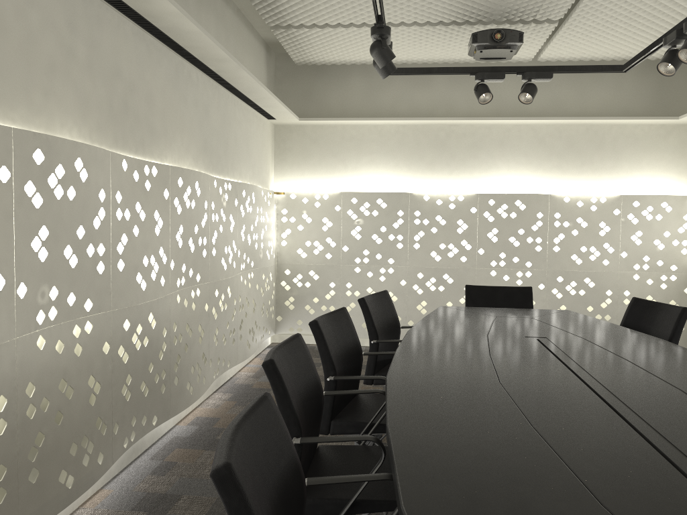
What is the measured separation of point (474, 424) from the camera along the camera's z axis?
1427 millimetres

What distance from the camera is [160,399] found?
9.72 feet

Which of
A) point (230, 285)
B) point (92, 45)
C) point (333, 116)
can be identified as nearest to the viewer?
point (92, 45)

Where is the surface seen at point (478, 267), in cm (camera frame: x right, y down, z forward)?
(117, 9, 520)

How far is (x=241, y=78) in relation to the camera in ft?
12.2

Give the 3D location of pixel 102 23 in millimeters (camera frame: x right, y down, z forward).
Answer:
(-987, -963, 2443)

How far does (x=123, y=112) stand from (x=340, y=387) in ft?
5.02

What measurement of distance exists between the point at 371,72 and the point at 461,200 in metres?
1.42

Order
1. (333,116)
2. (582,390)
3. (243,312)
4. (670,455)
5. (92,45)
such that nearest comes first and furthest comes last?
1. (670,455)
2. (582,390)
3. (92,45)
4. (243,312)
5. (333,116)

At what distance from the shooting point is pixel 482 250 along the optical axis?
17.5 ft

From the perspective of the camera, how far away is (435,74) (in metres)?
3.70

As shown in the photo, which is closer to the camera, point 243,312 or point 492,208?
point 243,312

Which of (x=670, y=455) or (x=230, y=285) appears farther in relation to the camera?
(x=230, y=285)

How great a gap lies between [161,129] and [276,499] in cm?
233

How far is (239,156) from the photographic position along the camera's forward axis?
14.5 feet

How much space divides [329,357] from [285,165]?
3460mm

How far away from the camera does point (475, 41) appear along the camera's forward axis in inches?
150

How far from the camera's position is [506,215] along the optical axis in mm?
5280

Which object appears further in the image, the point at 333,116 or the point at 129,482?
the point at 333,116

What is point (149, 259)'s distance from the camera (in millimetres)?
2773

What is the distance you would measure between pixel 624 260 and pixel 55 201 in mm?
4532

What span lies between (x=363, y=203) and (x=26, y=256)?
142 inches

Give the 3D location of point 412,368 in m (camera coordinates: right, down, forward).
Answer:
(0.23, 0.37, 1.97)
